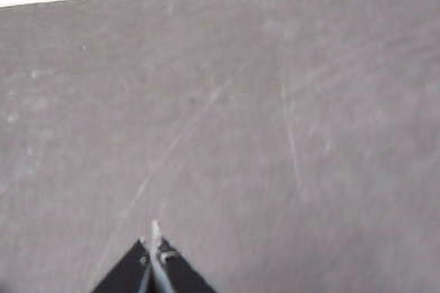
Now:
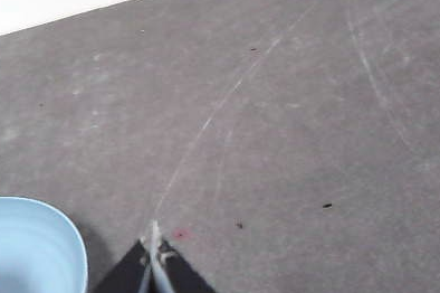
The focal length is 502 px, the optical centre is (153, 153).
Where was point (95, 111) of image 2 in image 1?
[30, 149]
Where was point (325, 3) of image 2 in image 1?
[264, 57]
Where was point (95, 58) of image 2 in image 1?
[33, 75]
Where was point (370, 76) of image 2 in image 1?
[295, 161]
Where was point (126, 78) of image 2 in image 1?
[65, 111]
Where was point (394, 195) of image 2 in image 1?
out of view
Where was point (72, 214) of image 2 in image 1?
[0, 284]
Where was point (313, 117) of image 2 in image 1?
[240, 202]
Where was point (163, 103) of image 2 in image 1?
[101, 153]
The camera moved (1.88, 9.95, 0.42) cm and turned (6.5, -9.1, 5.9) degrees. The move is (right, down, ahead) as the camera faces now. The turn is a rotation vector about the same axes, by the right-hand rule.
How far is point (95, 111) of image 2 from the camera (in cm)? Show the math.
Match in image 1: (30, 149)
Lens distortion: small
With the camera's turn undone = (30, 149) rotated by (-6.5, 9.1, -5.9) degrees = (115, 214)
Shift in y = 214 - 111 = 103 px
Pixels from centre = 214 - 153 = 61 px
Depth = (focal length · move down - pixels from centre · move ahead) / shift = (502 · 9.95 - 61 · 0.42) / 103 = (4994.9 - 25.62) / 103 = 4969.28 / 103 = 48.2 cm
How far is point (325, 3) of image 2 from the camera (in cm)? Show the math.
Match in image 1: (264, 57)
Lens distortion: small
With the camera's turn undone = (264, 57) rotated by (-6.5, 9.1, -5.9) degrees = (341, 97)
Shift in y = 97 - 3 = 94 px
Pixels from centre = 97 - 153 = -56 px
Depth = (focal length · move down - pixels from centre · move ahead) / shift = (502 · 9.95 - (-56) · 0.42) / 94 = (4994.9 - (-23.52)) / 94 = 5018.42 / 94 = 53.4 cm
